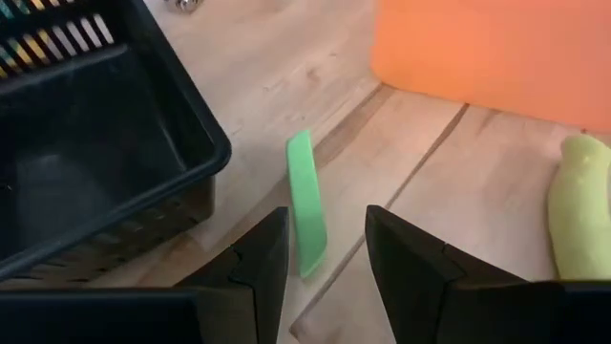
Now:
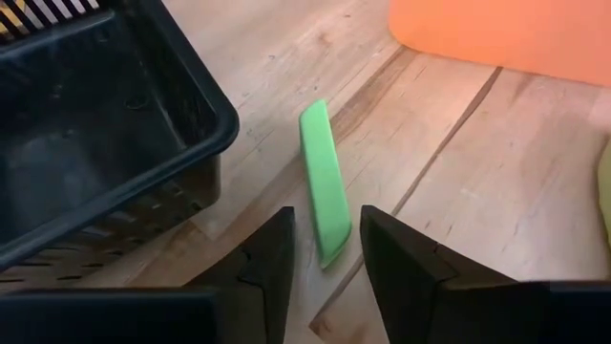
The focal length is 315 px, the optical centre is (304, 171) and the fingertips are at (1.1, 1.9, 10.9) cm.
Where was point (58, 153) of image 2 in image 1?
[71, 170]
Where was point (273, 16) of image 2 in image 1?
[268, 53]
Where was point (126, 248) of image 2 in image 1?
[128, 256]
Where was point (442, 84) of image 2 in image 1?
[416, 117]
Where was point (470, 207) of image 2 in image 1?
[437, 227]
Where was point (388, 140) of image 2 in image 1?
[365, 167]
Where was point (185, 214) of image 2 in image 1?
[184, 226]
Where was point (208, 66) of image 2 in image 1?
[206, 99]
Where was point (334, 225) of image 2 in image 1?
[313, 239]
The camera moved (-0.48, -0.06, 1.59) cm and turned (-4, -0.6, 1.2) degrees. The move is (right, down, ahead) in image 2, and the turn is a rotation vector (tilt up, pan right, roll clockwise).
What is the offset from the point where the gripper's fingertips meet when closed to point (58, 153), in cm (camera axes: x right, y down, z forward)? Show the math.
Same point in image 1: (71, 170)
Lens distortion: small
Corrected for the turn = (71, 170) rotated by (4, 0.6, -1.2) degrees = (75, 153)
Parallax in x = 75 - 58 = 17 px
Pixels from centre = 75 - 304 = -229 px
Depth = (focal length * move right - pixels from centre * move ahead) / parallax = (315 * (-0.48) - (-229) * 1.59) / 17 = (-151.2 - (-364.11)) / 17 = 212.91 / 17 = 12.5 cm
Right of the camera = (x - centre x) * depth / focal length = (58 - 304) * 12.5 / 315 = -9.8 cm
Down from the camera = (y - centre y) * depth / focal length = (153 - 171) * 12.5 / 315 = -0.7 cm
Offset = (right, down, depth) - fingertips = (-9.8, -0.7, 12.5) - (1.1, 1.9, 10.9) = (-10.9, -2.6, 1.6) cm
Between the fingers? no
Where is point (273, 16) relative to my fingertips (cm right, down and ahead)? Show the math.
Same point in image 1: (268, 53)
Lens distortion: small
Corrected for the turn = (268, 53) rotated by (4, 0.6, -1.2) degrees = (268, 28)
Parallax in y = 28 - 16 = 12 px
Pixels from centre = 28 - 171 = -143 px
Depth = (focal length * move down - pixels from centre * move ahead) / parallax = (315 * (-0.06) - (-143) * 1.59) / 12 = (-18.9 - (-227.37)) / 12 = 208.47 / 12 = 17.4 cm
Right of the camera = (x - centre x) * depth / focal length = (273 - 304) * 17.4 / 315 = -1.7 cm
Down from the camera = (y - centre y) * depth / focal length = (16 - 171) * 17.4 / 315 = -8.6 cm
Offset = (right, down, depth) - fingertips = (-1.7, -8.6, 17.4) - (1.1, 1.9, 10.9) = (-2.8, -10.5, 6.5) cm
Between the fingers? no
